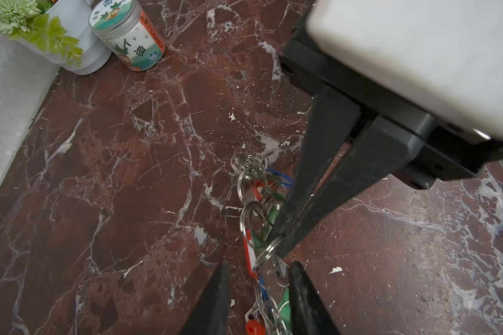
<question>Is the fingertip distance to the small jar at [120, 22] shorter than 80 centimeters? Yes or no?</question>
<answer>Yes</answer>
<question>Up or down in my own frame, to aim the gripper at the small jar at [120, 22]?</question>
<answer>Up</answer>
